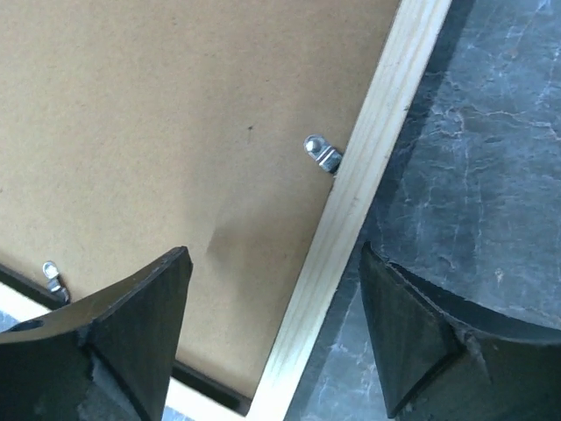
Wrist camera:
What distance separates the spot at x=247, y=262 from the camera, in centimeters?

That's 16 centimeters.

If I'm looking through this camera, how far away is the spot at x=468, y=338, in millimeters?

Somewhere near 65 millimeters.

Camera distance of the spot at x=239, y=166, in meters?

Depth: 0.16 meters.

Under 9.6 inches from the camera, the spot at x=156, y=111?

yes

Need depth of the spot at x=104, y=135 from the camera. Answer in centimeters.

About 17 centimeters from the camera.

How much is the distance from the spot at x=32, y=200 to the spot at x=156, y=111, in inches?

I'd say 3 inches.

